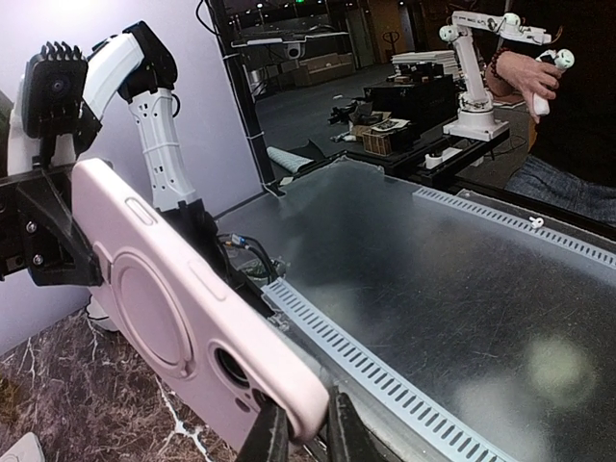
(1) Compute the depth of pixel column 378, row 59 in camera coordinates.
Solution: 5032 mm
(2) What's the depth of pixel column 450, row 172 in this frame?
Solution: 695 mm
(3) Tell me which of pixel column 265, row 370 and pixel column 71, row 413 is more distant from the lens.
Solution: pixel column 71, row 413
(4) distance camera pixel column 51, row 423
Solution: 344 mm
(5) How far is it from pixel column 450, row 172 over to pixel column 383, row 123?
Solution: 2657 mm
